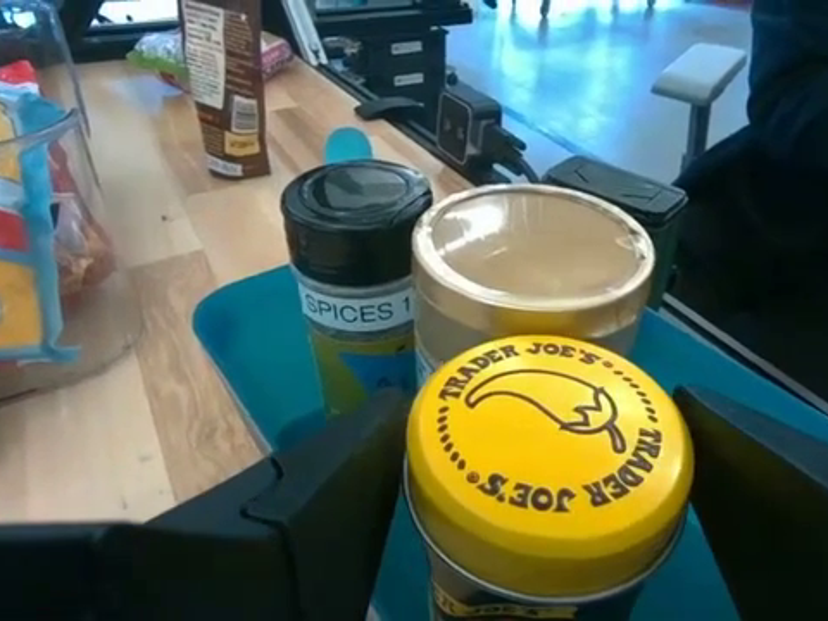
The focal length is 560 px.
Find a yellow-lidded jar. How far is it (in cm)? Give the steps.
Location: (547, 454)
Edge pixels: (409, 466), (692, 466)
Size in the image = 692 - 409 = 283 px
Real size ≈ 4.3 cm
Distance from the camera = focal length * real size / size in the image = 560 * 4.3 / 283 = 8.5 cm
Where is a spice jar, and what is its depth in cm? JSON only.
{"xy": [354, 259], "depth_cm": 15.5}
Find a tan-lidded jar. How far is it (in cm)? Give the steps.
Location: (532, 263)
Edge pixels: (414, 279), (654, 263)
Size in the image = sqrt((654 - 414)^2 + (279 - 263)^2) = 241 px
Real size ≈ 5.5 cm
Distance from the camera = focal length * real size / size in the image = 560 * 5.5 / 241 = 12.8 cm
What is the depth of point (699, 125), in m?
0.96
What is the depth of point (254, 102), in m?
0.37
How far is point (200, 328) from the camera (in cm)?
17.9
